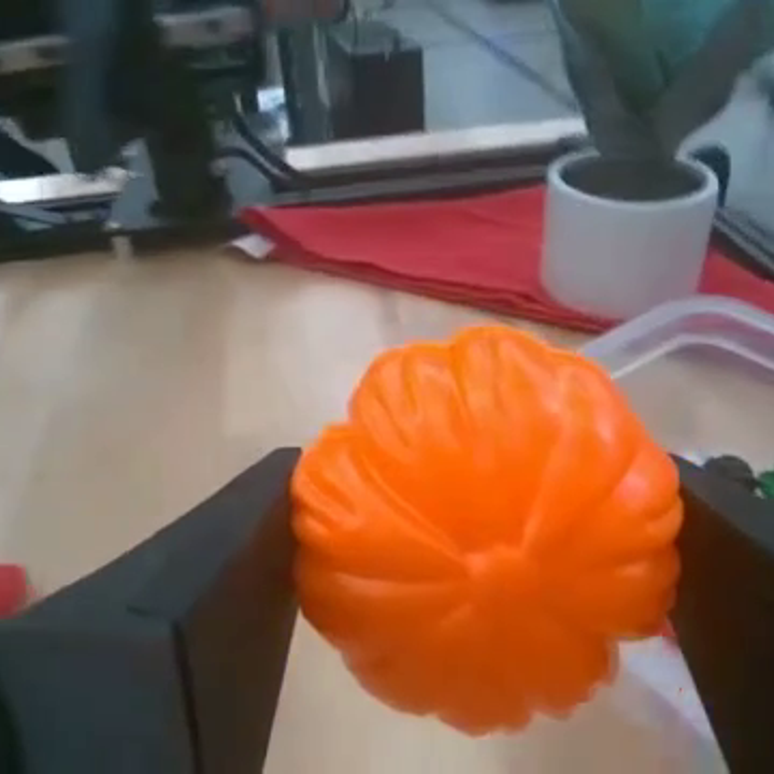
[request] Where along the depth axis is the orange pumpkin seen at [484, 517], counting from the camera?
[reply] 0.077 metres
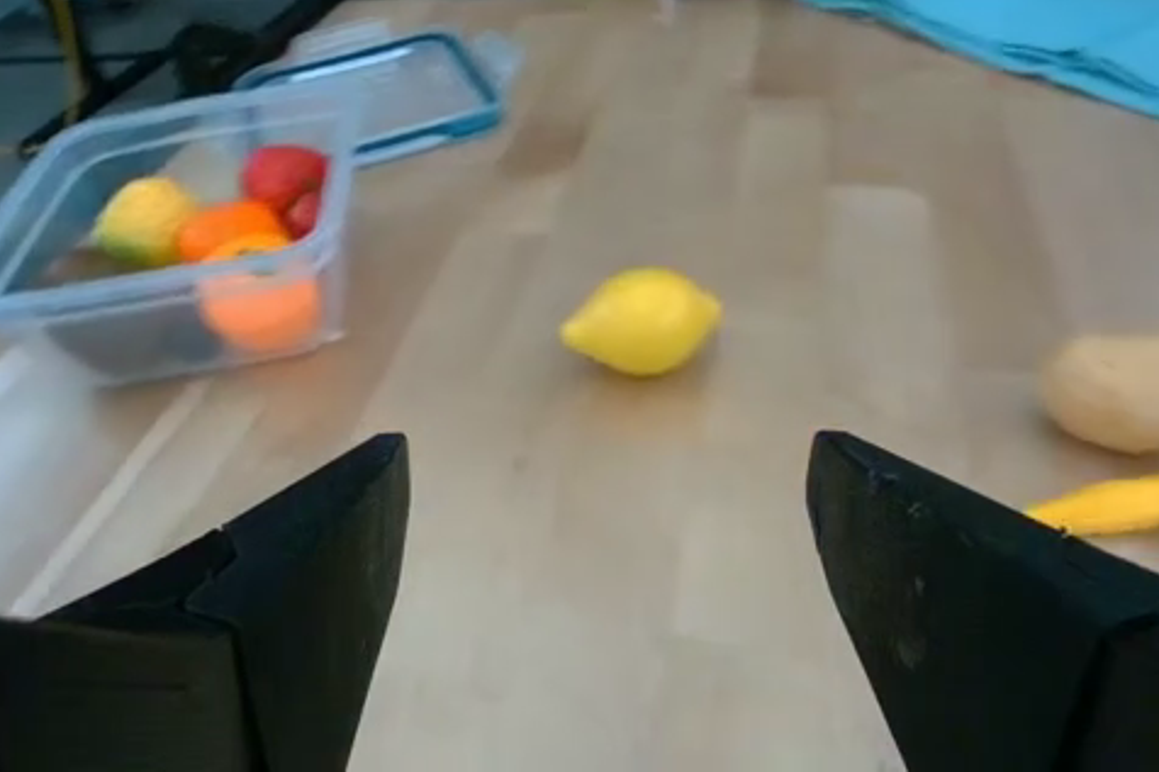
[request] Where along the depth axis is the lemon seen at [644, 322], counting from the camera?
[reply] 0.306 metres
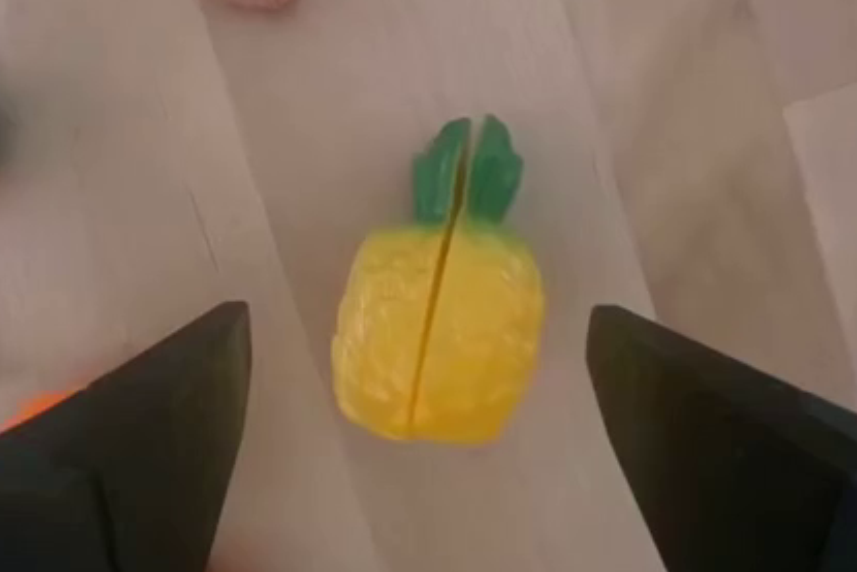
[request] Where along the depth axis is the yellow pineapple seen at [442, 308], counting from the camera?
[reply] 0.143 metres
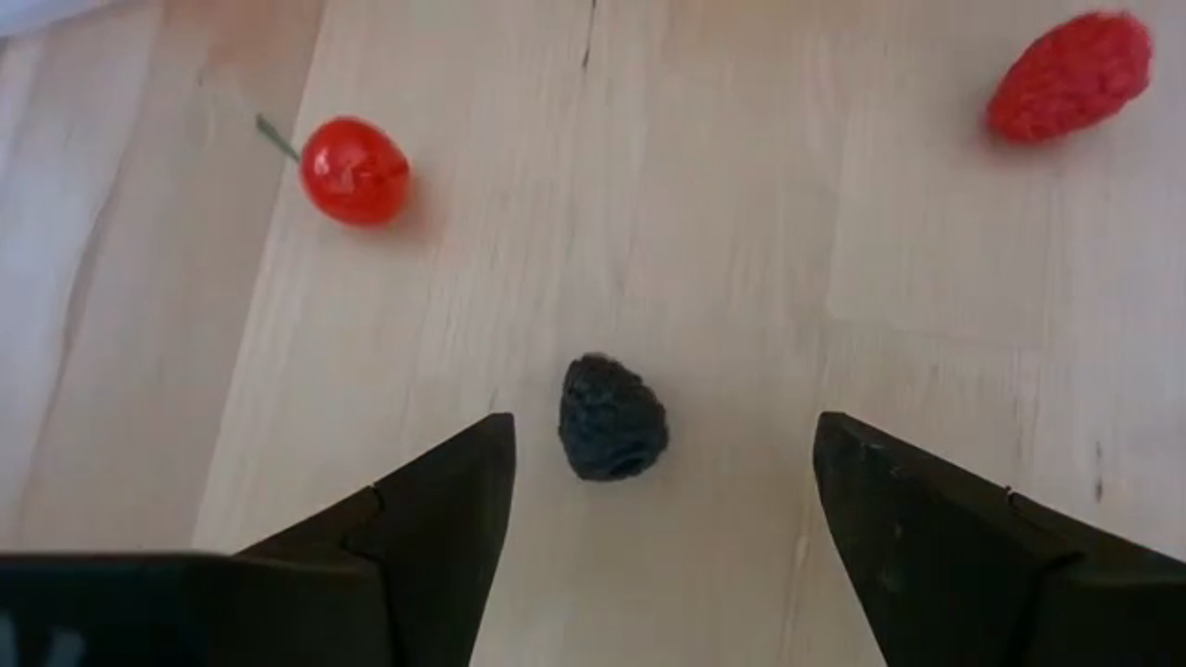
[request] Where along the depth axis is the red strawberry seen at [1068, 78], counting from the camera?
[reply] 0.125 metres
